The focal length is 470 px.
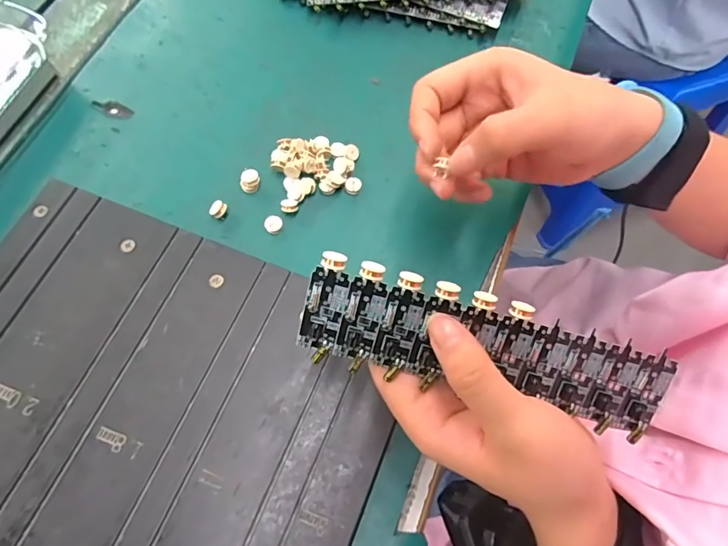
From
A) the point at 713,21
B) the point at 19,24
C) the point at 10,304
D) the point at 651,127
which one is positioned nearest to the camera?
the point at 651,127

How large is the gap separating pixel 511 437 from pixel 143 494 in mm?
168

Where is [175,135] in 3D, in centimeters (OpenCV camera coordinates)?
(-12.0, -8.9, 31.3)

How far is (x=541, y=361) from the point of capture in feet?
0.630

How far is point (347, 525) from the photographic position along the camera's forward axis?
0.217 meters

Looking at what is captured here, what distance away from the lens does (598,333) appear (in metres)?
0.361

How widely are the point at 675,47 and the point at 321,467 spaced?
28.53 inches

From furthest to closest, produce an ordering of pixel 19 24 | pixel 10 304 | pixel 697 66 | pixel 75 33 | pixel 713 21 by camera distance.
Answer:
pixel 697 66 → pixel 713 21 → pixel 75 33 → pixel 19 24 → pixel 10 304

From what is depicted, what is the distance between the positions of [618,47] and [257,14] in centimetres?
55.1

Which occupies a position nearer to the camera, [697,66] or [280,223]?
[280,223]

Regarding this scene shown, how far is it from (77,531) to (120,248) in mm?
136

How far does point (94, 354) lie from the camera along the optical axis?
245mm

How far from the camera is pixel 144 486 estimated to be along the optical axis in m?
0.223

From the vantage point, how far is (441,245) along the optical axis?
0.299 metres

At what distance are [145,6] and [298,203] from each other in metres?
0.192

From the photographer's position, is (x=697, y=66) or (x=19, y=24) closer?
(x=19, y=24)

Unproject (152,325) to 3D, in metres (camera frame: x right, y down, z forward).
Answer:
(-0.107, 0.027, 0.250)

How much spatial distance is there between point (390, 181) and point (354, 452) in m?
0.164

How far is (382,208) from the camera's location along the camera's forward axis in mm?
293

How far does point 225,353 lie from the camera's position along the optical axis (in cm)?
24.6

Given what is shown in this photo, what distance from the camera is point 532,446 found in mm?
167

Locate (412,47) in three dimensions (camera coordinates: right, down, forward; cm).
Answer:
(3.6, -16.5, 33.9)
